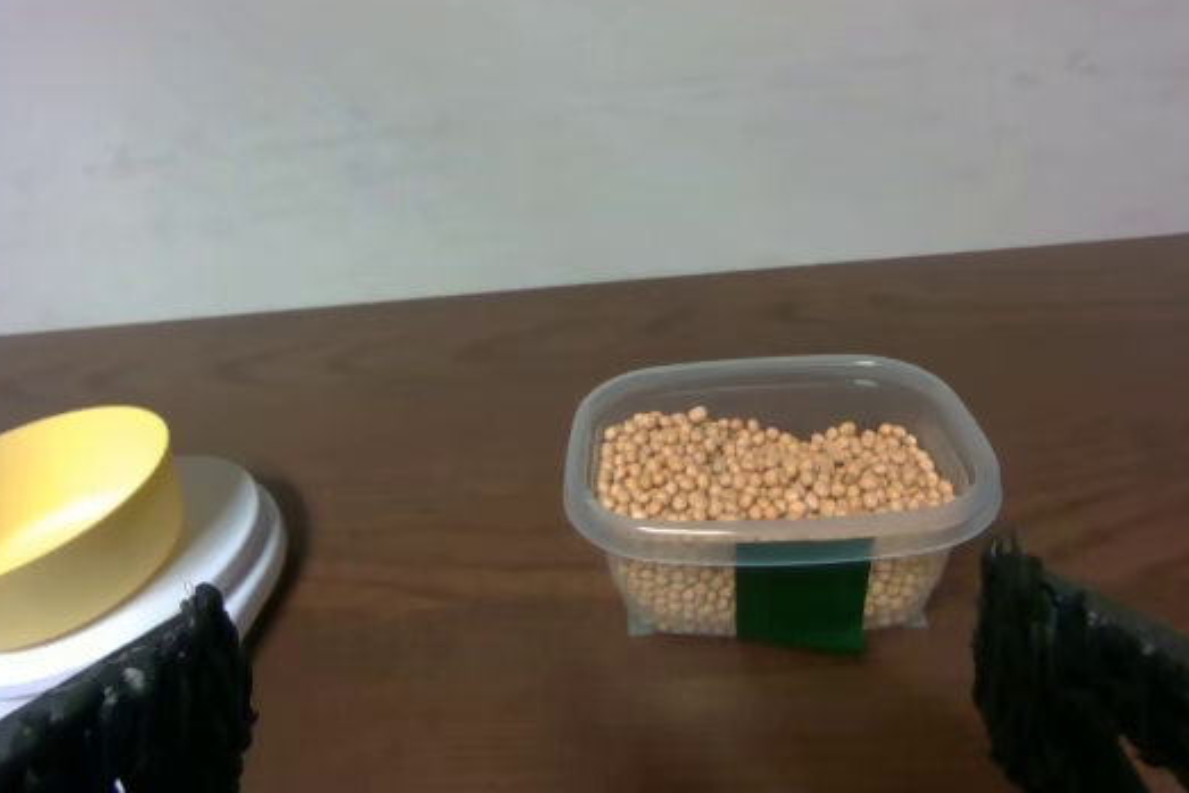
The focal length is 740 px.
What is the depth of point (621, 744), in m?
0.265
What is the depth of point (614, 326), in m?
0.547
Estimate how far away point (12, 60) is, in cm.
55.8
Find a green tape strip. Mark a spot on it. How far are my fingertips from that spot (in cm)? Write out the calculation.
Where the fingertips would meet: at (583, 651), depth: about 9.5 cm
Green tape strip: at (801, 600), depth: about 27.2 cm
Forward = object depth - fingertip depth = 27.2 - 9.5 = 17.7 cm
Right of the fingertips: about 8.0 cm
Down from the fingertips: about 4.7 cm
Total distance = sqrt(forward^2 + right^2 + down^2) = sqrt(17.7^2 + 8.0^2 + 4.7^2) = 20.0 cm
